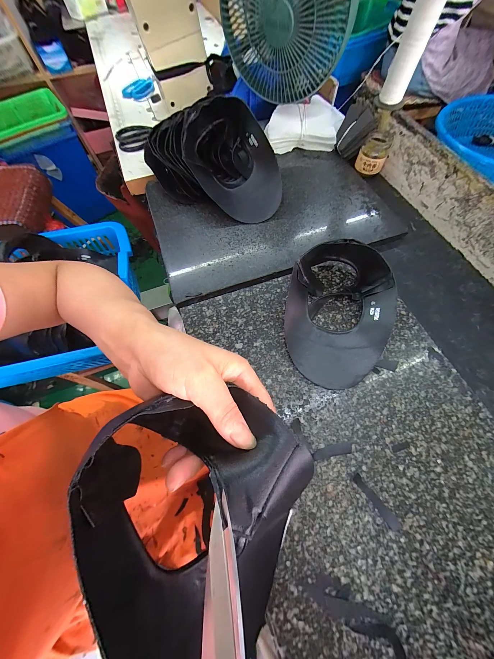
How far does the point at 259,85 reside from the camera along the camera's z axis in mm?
523

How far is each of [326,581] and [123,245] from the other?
2.426 ft

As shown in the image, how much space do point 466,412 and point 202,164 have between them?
0.613 m

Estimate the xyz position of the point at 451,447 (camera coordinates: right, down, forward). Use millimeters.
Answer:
(258, 148, 280)

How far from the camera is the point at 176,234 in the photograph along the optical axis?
45.8cm

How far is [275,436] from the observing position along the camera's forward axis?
154 mm

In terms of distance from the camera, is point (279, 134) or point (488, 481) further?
point (279, 134)

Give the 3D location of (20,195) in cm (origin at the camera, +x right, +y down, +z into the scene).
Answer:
(-99.9, -59.2, 98.0)

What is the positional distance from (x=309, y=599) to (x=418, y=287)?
460 millimetres

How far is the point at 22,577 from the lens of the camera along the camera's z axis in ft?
0.547

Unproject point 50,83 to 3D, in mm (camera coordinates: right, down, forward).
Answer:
(-1361, -1705, 1540)

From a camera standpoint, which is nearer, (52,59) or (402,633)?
(402,633)

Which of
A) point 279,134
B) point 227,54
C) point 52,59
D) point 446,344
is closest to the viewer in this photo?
point 446,344

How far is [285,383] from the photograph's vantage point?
1.036 feet

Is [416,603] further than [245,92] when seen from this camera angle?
No

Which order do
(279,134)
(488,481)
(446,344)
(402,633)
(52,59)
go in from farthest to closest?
1. (52,59)
2. (279,134)
3. (446,344)
4. (488,481)
5. (402,633)

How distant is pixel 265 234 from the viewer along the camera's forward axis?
44.3 centimetres

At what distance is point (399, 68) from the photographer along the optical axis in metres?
0.416

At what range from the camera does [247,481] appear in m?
0.142

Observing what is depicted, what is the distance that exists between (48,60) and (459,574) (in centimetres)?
289.6

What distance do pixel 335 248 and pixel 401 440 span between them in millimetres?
284

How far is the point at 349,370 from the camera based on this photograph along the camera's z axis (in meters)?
0.321

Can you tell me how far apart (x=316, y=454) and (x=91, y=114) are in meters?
2.458
